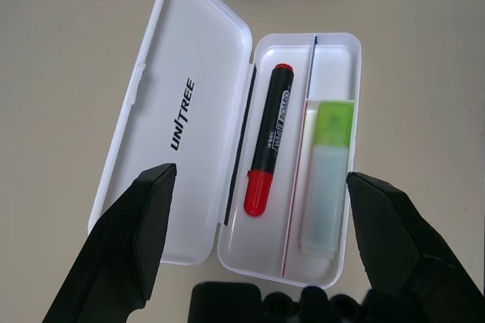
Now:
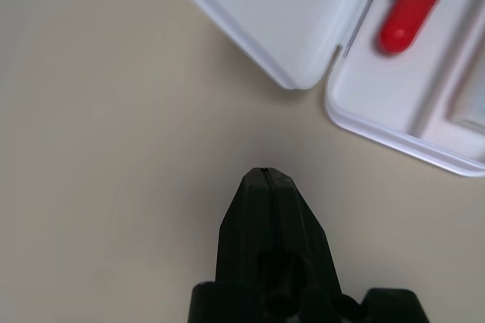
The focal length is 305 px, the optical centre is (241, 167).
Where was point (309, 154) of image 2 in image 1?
hidden
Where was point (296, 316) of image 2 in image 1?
on the gripper
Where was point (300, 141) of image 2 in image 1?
hidden
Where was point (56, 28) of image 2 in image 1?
[36, 238]
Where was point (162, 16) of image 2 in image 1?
hidden
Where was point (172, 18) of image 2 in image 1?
hidden
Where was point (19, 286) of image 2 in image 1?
out of view
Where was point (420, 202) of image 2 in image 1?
hidden
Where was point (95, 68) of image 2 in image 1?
[69, 264]
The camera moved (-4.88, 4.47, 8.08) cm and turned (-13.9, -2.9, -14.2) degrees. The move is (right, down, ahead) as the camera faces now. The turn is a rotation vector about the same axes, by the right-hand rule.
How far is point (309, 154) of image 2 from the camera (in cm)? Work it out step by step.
In image 1: hidden, so can't triangulate
Depth by eye ~ 15.2 cm
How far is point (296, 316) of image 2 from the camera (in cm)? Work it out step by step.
In image 1: it moves with the camera, so can't triangulate
Depth by eye ~ 5.7 cm
